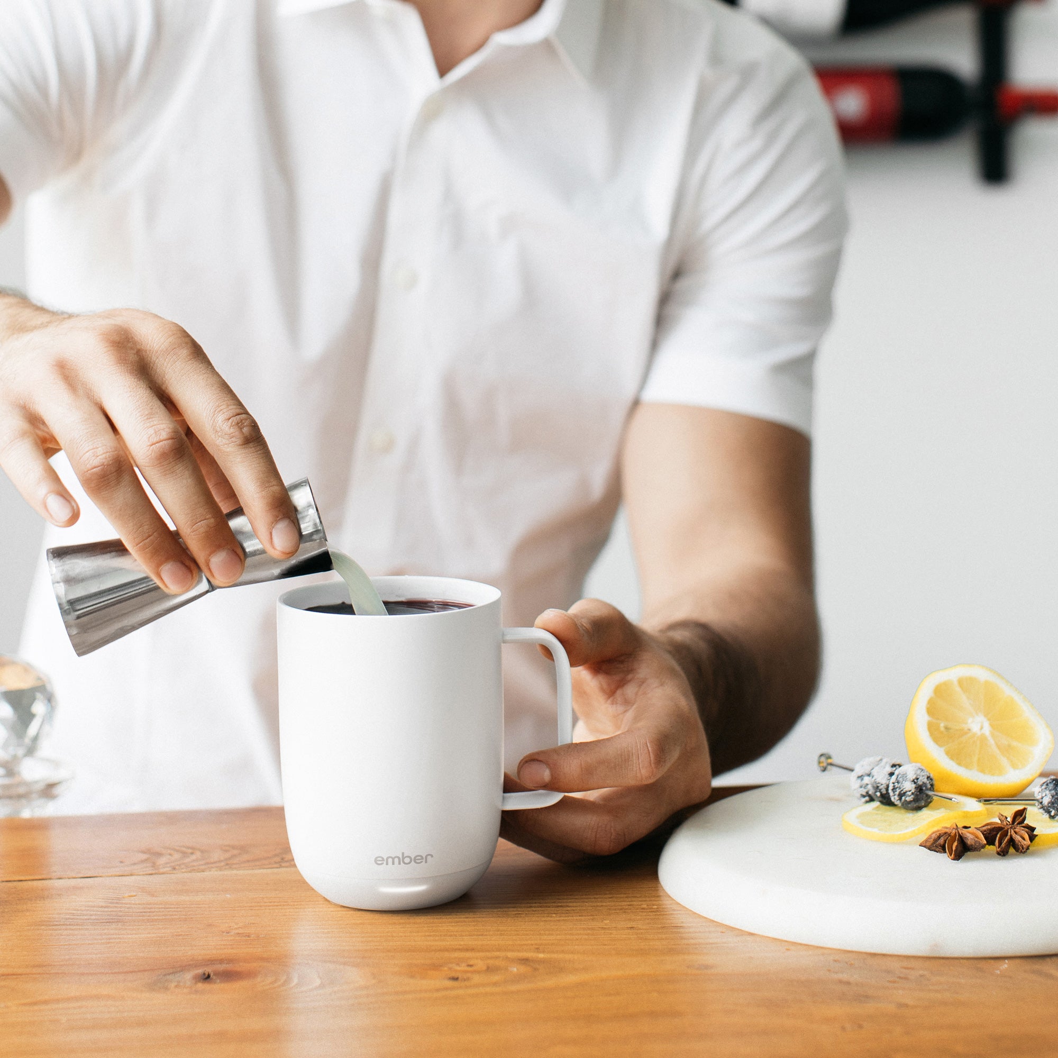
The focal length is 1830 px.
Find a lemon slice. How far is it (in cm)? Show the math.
Pixel: (911, 821)
Edges: (842, 825), (993, 812)
Size in the image = √((993 - 842)² + (825 - 812)²) = 152 px
Actual size ≈ 5.9 cm
Depth = focal length · actual size / size in the image = 1830 · 5.9 / 152 = 71.0 cm
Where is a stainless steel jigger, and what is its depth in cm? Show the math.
Pixel: (138, 601)
Edges: (60, 605), (325, 533)
Size in the image = √((325 - 60)² + (605 - 533)²) = 275 px
Actual size ≈ 10.2 cm
Depth = focal length · actual size / size in the image = 1830 · 10.2 / 275 = 67.9 cm
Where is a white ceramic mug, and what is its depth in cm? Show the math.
Pixel: (399, 741)
Edges: (386, 906), (411, 576)
Size in the image = √((411 - 386)² + (906 - 576)²) = 331 px
Actual size ≈ 12.0 cm
Depth = focal length · actual size / size in the image = 1830 · 12.0 / 331 = 66.3 cm
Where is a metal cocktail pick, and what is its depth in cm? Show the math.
Pixel: (888, 781)
Edges: (815, 760), (955, 800)
Size in the image = √((955 - 815)² + (800 - 760)²) = 146 px
Actual size ≈ 5.8 cm
Depth = focal length · actual size / size in the image = 1830 · 5.8 / 146 = 72.7 cm
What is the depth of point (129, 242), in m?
1.043
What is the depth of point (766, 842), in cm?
71.3
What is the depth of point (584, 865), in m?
0.744
